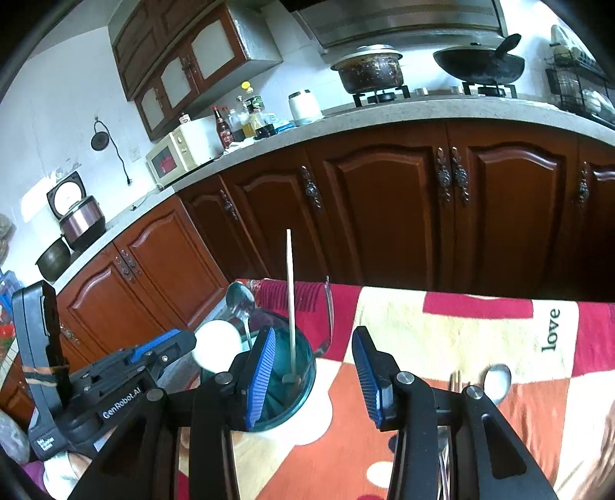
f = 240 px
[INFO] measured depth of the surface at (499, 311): 0.227 metres
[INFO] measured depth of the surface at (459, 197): 0.510 metres
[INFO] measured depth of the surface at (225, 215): 0.987 metres
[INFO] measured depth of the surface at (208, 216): 1.056 metres
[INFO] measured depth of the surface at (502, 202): 0.447 metres
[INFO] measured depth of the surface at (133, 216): 0.863 metres
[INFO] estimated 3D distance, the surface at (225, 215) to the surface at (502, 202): 1.032 metres
